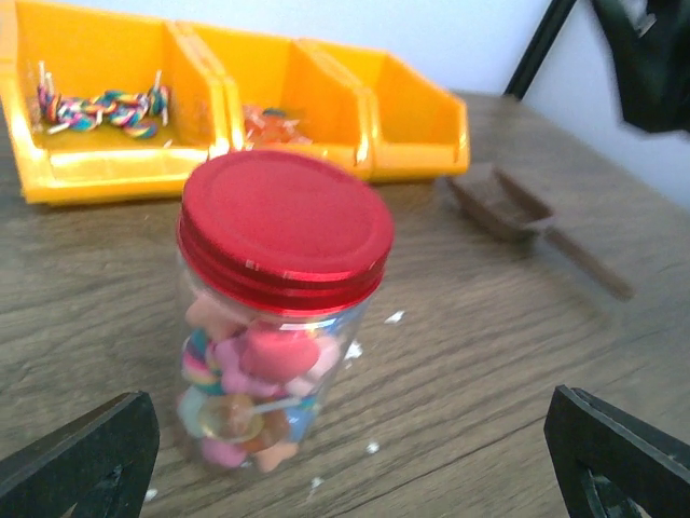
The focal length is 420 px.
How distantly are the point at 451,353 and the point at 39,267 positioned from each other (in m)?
0.247

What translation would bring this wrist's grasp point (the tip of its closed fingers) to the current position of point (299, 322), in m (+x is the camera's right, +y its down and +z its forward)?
(-0.014, -0.018, 0.021)

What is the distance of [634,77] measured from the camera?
0.557 ft

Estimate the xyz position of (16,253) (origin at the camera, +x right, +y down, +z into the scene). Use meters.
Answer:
(-0.187, -0.005, 0.235)

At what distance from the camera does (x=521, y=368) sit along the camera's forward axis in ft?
0.910

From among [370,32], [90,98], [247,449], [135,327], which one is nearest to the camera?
[247,449]

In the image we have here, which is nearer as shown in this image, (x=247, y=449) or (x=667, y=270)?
(x=247, y=449)

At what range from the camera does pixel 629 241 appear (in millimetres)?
476

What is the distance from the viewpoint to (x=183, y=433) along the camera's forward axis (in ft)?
0.617

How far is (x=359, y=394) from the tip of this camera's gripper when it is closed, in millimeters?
139

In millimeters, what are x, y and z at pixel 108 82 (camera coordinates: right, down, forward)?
(-209, -156, 362)

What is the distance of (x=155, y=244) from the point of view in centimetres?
27.0

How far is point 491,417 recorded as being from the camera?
242mm

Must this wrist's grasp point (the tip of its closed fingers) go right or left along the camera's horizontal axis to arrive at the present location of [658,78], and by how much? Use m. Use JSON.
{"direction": "right", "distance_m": 0.125}

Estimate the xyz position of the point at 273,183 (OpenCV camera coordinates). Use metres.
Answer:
(-0.023, -0.024, 0.128)

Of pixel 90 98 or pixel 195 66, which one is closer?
pixel 195 66

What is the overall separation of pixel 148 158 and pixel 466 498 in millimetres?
264

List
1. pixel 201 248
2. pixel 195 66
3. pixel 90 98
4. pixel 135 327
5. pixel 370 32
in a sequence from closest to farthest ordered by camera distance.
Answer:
1. pixel 201 248
2. pixel 135 327
3. pixel 195 66
4. pixel 90 98
5. pixel 370 32

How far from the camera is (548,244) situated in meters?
0.416

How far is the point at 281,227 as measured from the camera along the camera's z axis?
0.114 metres

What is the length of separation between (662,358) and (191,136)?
0.408 metres

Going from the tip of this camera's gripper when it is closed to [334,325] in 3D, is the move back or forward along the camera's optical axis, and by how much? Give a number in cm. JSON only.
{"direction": "forward", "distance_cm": 2.9}

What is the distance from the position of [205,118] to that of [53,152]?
0.096 m

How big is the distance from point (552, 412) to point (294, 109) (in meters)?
0.407

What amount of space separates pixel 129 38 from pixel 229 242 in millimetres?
342

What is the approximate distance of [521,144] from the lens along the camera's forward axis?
2.051 ft

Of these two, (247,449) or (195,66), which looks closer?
(247,449)
